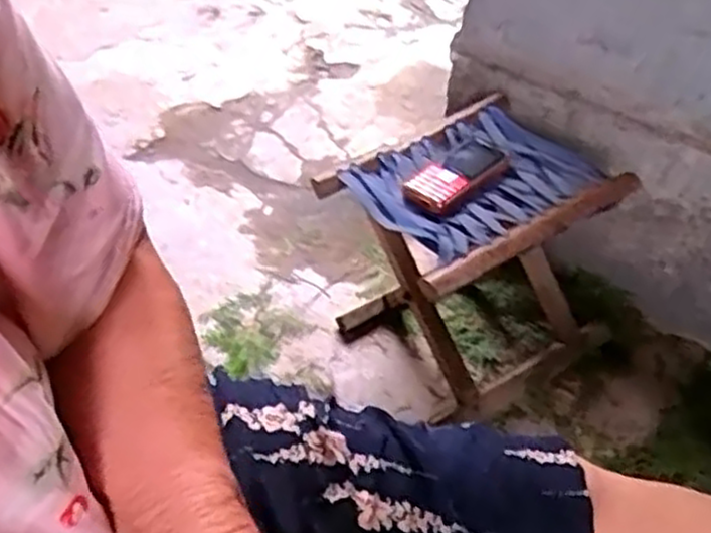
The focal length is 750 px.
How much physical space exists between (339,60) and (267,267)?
579 millimetres

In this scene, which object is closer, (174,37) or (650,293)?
(650,293)

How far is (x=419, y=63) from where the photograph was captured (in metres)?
1.438

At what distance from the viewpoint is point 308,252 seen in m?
1.074

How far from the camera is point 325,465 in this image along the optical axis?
434mm

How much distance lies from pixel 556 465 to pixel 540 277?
42.8cm

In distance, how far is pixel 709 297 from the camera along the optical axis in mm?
857

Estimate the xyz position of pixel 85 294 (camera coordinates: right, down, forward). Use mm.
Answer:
(-108, 11, 304)

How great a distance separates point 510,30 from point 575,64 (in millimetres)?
91

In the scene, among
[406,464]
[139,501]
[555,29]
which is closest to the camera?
[139,501]

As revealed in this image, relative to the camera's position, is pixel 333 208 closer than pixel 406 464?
No

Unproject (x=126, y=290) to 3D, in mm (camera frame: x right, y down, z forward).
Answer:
(-99, 10, 326)

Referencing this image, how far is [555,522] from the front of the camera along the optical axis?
0.460m

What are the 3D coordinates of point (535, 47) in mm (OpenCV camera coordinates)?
(206, -250, 852)

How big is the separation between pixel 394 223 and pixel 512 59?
277mm

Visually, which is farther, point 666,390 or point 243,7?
point 243,7

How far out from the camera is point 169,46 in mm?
1467

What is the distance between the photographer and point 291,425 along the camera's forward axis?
44.5 centimetres

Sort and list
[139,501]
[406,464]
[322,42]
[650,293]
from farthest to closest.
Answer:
[322,42] → [650,293] → [406,464] → [139,501]

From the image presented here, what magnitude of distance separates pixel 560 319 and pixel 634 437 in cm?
15.5

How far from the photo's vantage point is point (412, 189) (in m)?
0.777

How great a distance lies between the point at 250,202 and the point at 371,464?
0.749m

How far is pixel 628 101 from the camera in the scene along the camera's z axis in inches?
32.03
